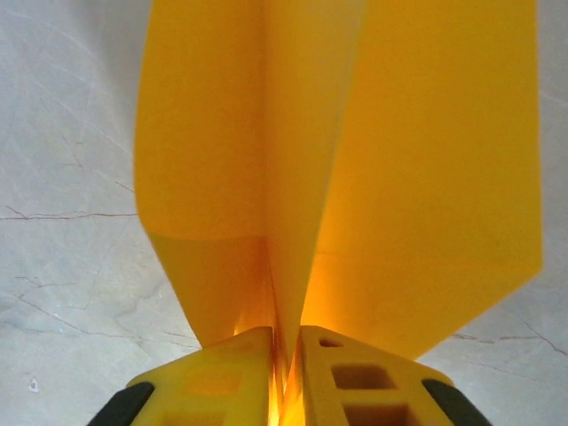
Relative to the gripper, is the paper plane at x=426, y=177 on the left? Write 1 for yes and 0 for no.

0

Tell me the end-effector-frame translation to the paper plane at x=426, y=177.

right: 36 mm / up: 42 mm / forward: 17 mm

